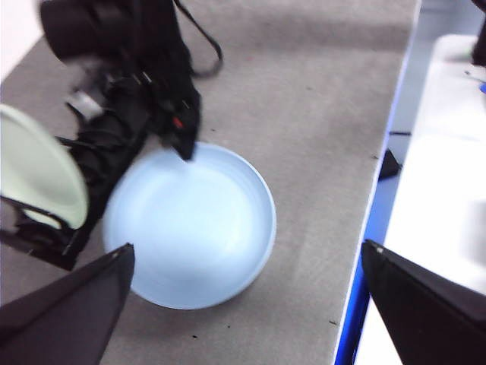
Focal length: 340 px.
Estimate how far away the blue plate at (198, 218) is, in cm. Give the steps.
Physical size ≈ 19.7 cm
Edges: (146, 156), (237, 293)
Size in pixels = √((237 − 146)² + (293 − 156)²) = 164 px
Depth = focal length × physical size / size in pixels = 340 × 19.7 / 164 = 40.8 cm
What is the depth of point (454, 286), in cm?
9.4
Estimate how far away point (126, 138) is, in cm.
54.3
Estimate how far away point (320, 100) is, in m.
0.53
